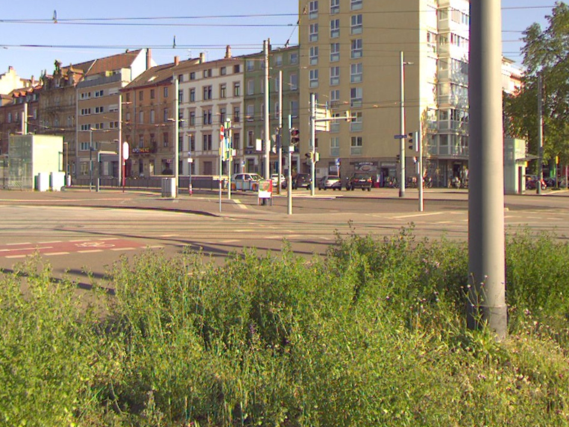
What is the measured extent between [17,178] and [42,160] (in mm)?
2394

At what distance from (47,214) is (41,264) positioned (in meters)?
10.8

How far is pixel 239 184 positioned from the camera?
48.2 m

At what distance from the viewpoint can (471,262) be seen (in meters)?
5.30

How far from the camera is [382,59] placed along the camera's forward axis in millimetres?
67059

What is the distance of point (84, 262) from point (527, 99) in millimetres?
64073

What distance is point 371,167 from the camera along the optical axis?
68.8 m

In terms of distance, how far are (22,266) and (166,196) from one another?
2152 cm

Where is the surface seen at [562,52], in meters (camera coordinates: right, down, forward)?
(27.93, -15.82, 63.78)

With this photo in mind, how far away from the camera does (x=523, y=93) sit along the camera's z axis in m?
65.0

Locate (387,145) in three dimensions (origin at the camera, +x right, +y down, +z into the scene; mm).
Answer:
(11157, -7251, 67407)

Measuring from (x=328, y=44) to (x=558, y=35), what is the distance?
23.8m

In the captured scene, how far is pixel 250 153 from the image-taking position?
79.4 meters

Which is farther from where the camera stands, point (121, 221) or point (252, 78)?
point (252, 78)

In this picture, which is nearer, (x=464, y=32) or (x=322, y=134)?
(x=464, y=32)

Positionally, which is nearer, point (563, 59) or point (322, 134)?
point (563, 59)

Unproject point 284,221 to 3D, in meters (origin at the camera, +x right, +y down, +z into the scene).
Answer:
(-0.05, 0.22, 17.41)

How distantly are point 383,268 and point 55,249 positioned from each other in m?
7.00

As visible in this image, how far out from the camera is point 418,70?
215 feet

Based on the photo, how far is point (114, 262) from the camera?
9.62 m

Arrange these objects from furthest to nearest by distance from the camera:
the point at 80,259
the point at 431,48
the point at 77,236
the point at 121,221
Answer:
the point at 431,48 > the point at 121,221 > the point at 77,236 > the point at 80,259

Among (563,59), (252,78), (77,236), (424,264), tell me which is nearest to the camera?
(424,264)

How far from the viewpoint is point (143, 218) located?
57.7ft
